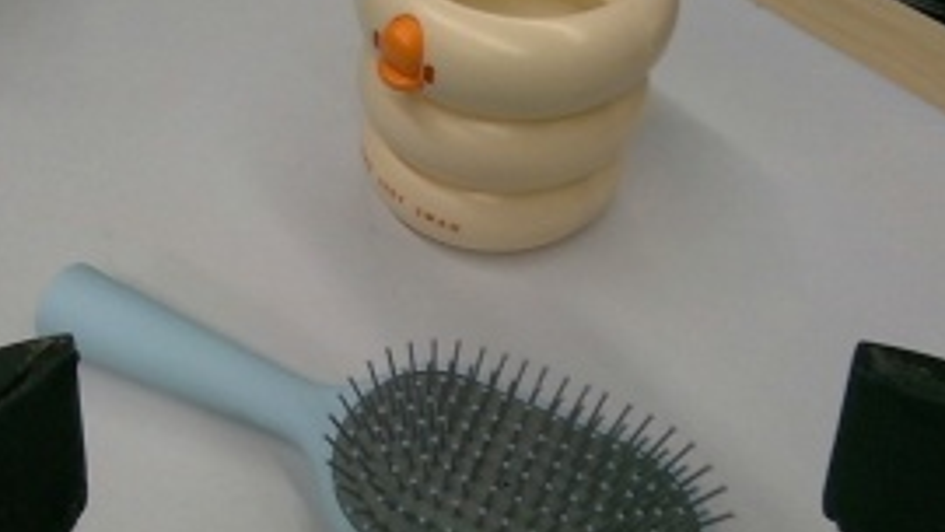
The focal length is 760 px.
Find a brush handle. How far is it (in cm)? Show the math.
Location: (138, 337)
Endpoints: (170, 393), (203, 327)
Size in pixels = √((203 - 170)² + (393 - 327)²) = 74 px
Actual size ≈ 2.4 cm
Distance = focal length · actual size / size in pixels = 760 · 2.4 / 74 = 24.6 cm
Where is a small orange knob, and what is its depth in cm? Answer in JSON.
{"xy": [407, 71], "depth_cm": 22.9}
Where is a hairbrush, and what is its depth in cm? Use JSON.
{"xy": [519, 505], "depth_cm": 20.9}
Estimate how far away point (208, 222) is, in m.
0.304
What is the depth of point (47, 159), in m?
0.326
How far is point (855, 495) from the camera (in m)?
0.080
